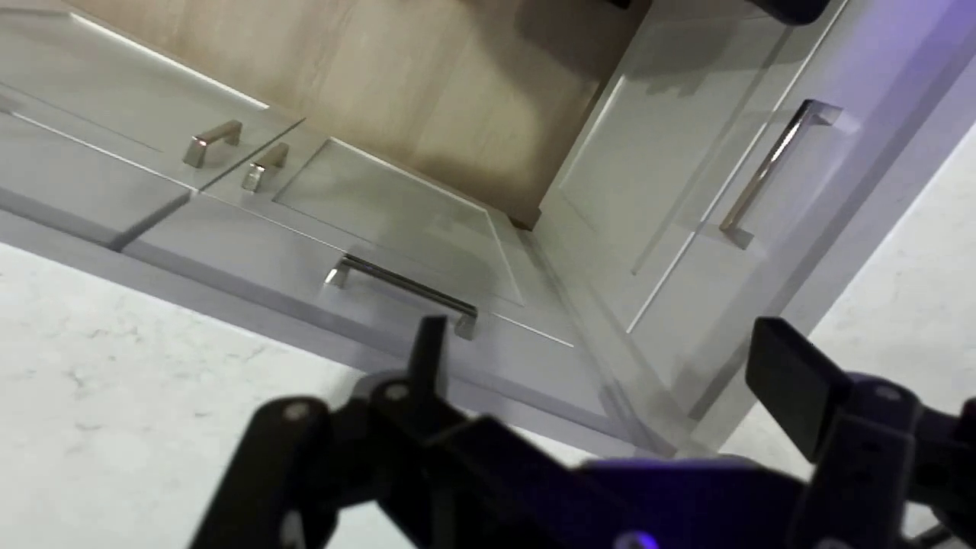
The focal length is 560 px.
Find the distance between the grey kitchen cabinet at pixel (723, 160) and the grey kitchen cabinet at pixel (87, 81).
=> 741 mm.
